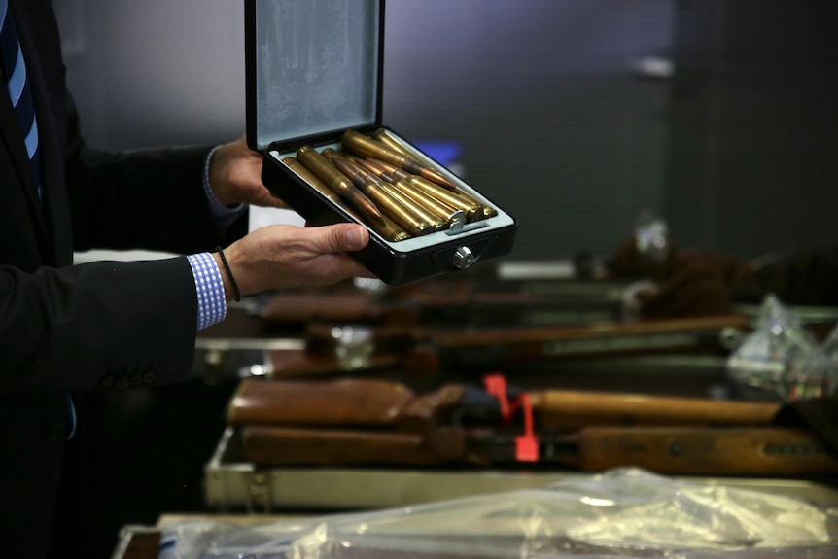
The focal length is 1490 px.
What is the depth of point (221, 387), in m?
2.239
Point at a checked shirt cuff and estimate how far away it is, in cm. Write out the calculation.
Location: (208, 290)
Opposite edges: (202, 253), (213, 324)
Span in the image = √((213 − 202)² + (324 − 253)²) = 72 px
True span ≈ 7.2 cm
Depth = focal length × true span / span in the image = 1490 × 7.2 / 72 = 149.0 cm
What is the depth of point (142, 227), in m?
1.774
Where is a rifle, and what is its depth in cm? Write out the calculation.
Location: (471, 405)
Opposite edges: (230, 401), (775, 413)
Span in the image = √((775 − 230)² + (413 − 401)²) = 545 px
True span ≈ 71.8 cm
Depth = focal length × true span / span in the image = 1490 × 71.8 / 545 = 196.3 cm
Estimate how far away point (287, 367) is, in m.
2.217
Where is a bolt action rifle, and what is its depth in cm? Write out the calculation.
Location: (496, 346)
Opposite edges: (270, 358), (745, 331)
Span in the image = √((745 − 270)² + (358 − 331)²) = 476 px
True span ≈ 74.0 cm
Depth = focal length × true span / span in the image = 1490 × 74.0 / 476 = 231.6 cm
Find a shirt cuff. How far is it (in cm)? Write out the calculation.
Location: (213, 201)
Opposite edges: (207, 154), (228, 225)
Span in the image = √((228 − 207)² + (225 − 154)²) = 74 px
True span ≈ 8.7 cm
Depth = focal length × true span / span in the image = 1490 × 8.7 / 74 = 175.2 cm
